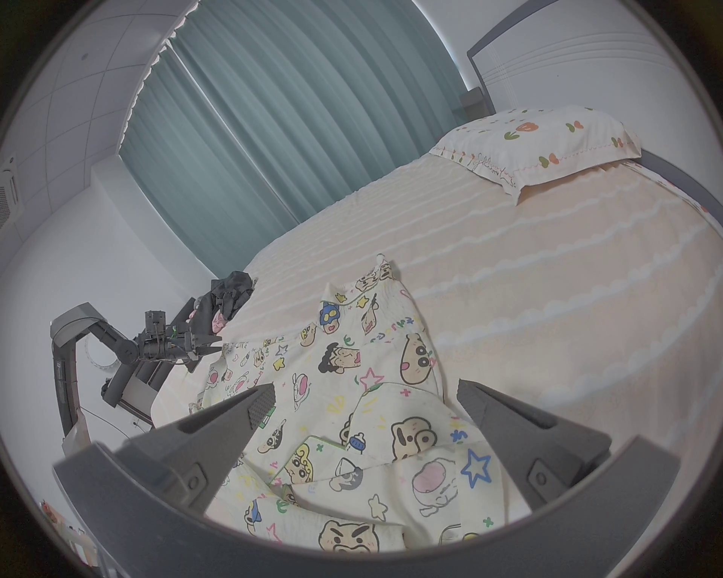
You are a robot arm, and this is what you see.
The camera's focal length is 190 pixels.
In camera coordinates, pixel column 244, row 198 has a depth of 152.7 cm.
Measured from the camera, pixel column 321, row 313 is 31.0 cm away.
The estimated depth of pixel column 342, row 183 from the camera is 138.9 cm.
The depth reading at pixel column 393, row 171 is 98.8 cm.
